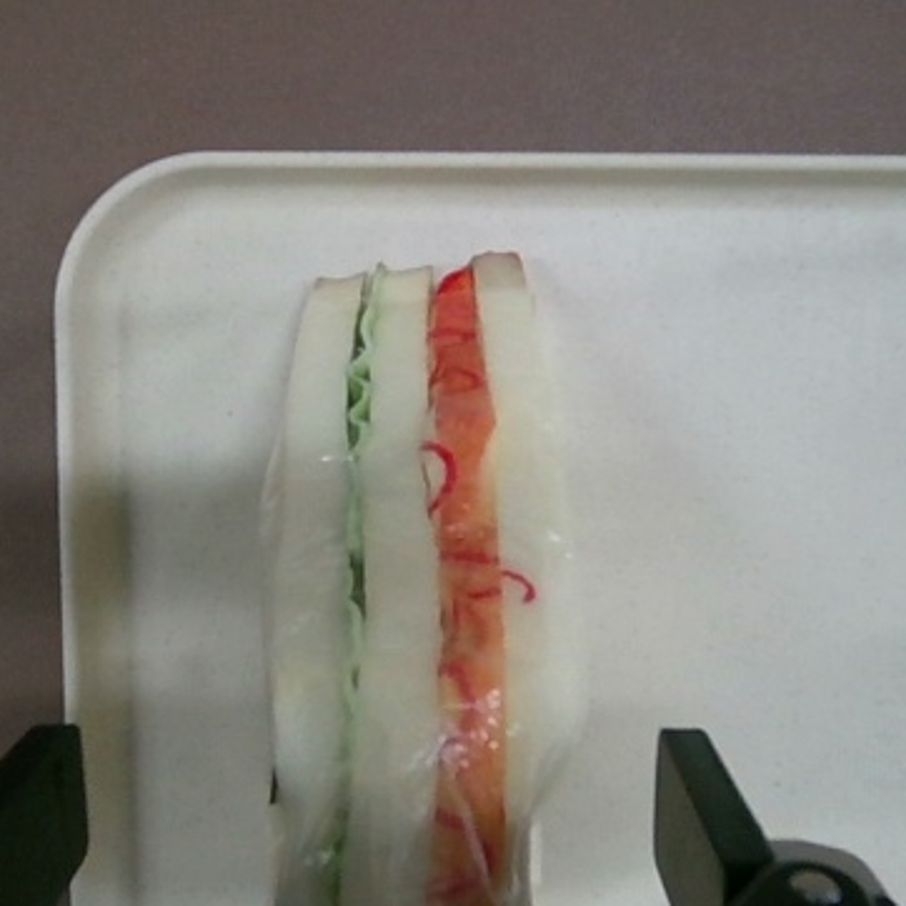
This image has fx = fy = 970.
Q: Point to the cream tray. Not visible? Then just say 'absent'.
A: (892, 444)
